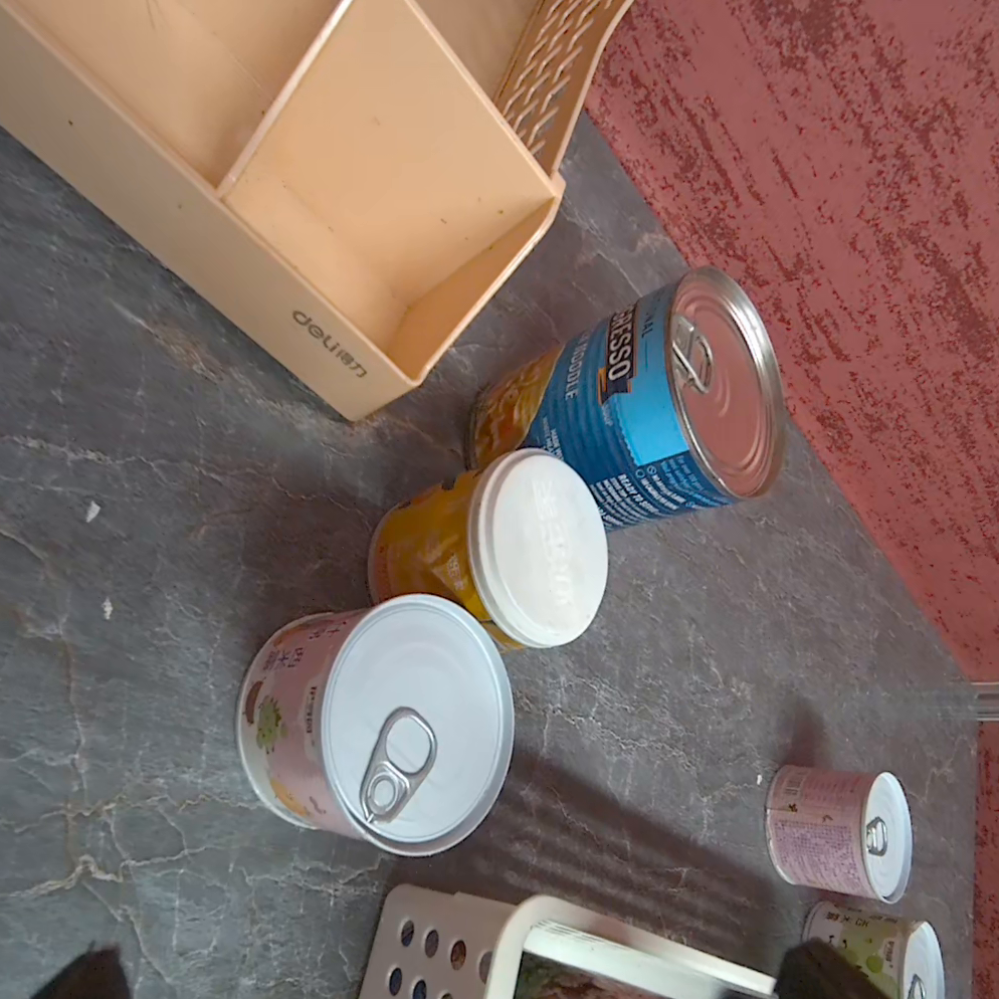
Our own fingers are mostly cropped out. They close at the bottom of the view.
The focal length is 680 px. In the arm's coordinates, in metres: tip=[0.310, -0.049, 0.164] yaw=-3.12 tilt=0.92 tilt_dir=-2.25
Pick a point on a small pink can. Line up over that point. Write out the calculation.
Small pink can: at (381, 724)
Going straight down, the gripper lands at: (132, 843)
Error right in the picture ≈ 0.051 m
Error up in the picture ≈ 0.034 m
Picture right, in the arm's axes = (cos(yaw), sin(yaw)) = (cos(-3.12), sin(-3.12)) = (-1.000, -0.022)
Picture up, in the arm's axes = (-sin(yaw), cos(yaw)) = (0.022, -1.000)
Move = error right · picture right + error up · picture up = 0.051 · (-1.000, -0.022) + 0.034 · (0.022, -1.000) = (-0.050, -0.035) m
Target = tip + move = (0.310, -0.049) + (-0.050, -0.035) = (0.260, -0.084) m
Distance to move = √((-0.050)² + (-0.035)²) = 0.061 m
Lined up already (within 0.02 m)? 0.061 ≥ 0.02, so no
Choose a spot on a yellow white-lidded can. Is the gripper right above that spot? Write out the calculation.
Yellow white-lidded can: at (496, 548)
Going straight down, the gripper lands at: (132, 843)
Error right in the picture ≈ 0.085 m
Error up in the picture ≈ 0.087 m
Picture right, in the arm's axes = (cos(yaw), sin(yaw)) = (cos(-3.12), sin(-3.12)) = (-1.000, -0.022)
Picture up, in the arm's axes = (-sin(yaw), cos(yaw)) = (0.022, -1.000)
Move = error right · picture right + error up · picture up = 0.085 · (-1.000, -0.022) + 0.087 · (0.022, -1.000) = (-0.083, -0.089) m
Target = tip + move = (0.310, -0.049) + (-0.083, -0.089) = (0.227, -0.138) m
Distance to move = √((-0.083)² + (-0.089)²) = 0.122 m
Lined up (within 0.02 m)? 0.122 ≥ 0.02, so no
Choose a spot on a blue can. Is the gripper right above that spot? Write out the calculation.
Blue can: at (632, 407)
Going straight down, the gripper lands at: (132, 843)
Error right in the picture ≈ 0.135 m
Error up in the picture ≈ 0.141 m
Picture right, in the arm's axes = (cos(yaw), sin(yaw)) = (cos(-3.12), sin(-3.12)) = (-1.000, -0.022)
Picture up, in the arm's axes = (-sin(yaw), cos(yaw)) = (0.022, -1.000)
Move = error right · picture right + error up · picture up = 0.135 · (-1.000, -0.022) + 0.141 · (0.022, -1.000) = (-0.132, -0.144) m
Target = tip + move = (0.310, -0.049) + (-0.132, -0.144) = (0.178, -0.193) m
Distance to move = √((-0.132)² + (-0.144)²) = 0.195 m
Lined up (within 0.02 m)? 0.195 ≥ 0.02, so no
